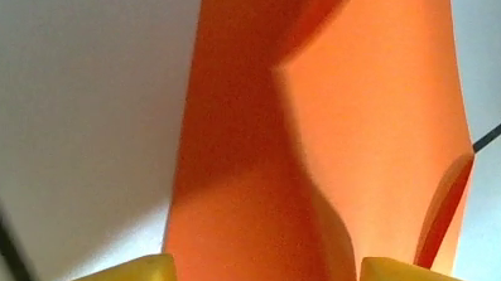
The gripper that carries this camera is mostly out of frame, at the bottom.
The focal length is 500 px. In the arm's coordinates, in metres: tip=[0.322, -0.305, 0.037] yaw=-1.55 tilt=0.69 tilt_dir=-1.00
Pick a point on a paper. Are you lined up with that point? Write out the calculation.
Paper: at (263, 187)
Spot straight below the gripper: (204, 238)
Error right in the picture ≈ 0.014 m
Error up in the picture ≈ 0.011 m
Picture right, in the arm's axes = (cos(yaw), sin(yaw)) = (cos(-1.55), sin(-1.55)) = (0.021, -1.000)
Picture up, in the arm's axes = (-sin(yaw), cos(yaw)) = (1.000, 0.021)
Move = error right × picture right + error up × picture up = 0.014 × (0.021, -1.000) + 0.011 × (1.000, 0.021) = (0.011, -0.014) m
New position = tip + move = (0.322, -0.305) + (0.011, -0.014) = (0.333, -0.319) m
Length of the move = √(0.011² + (-0.014)²) = 0.018 m
Lined up (within 0.02 m)? 0.018 < 0.02, so yes
